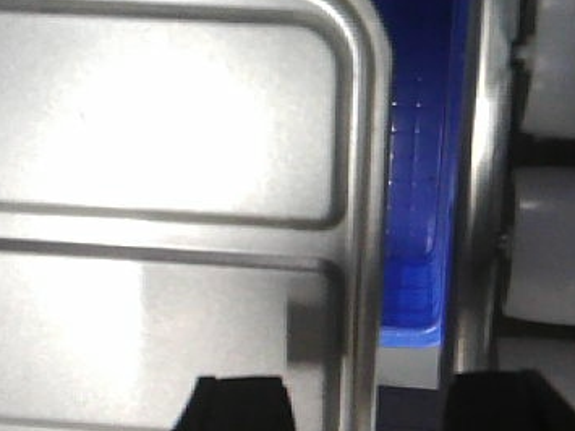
| measured depth of the spot at pixel (198,397) | 10.4 centimetres |
| d(the spot at pixel (285,422), the spot at pixel (49,295)) | 6.9 centimetres |
| the spot at pixel (234,373) camera range | 15.2 centimetres |
| 3D dist the spot at pixel (316,355) to the spot at pixel (234,373) | 1.6 centimetres |
| lens-to-spot at pixel (178,368) distance | 15.4 centimetres |
| the spot at pixel (316,355) camera range | 14.8 centimetres |
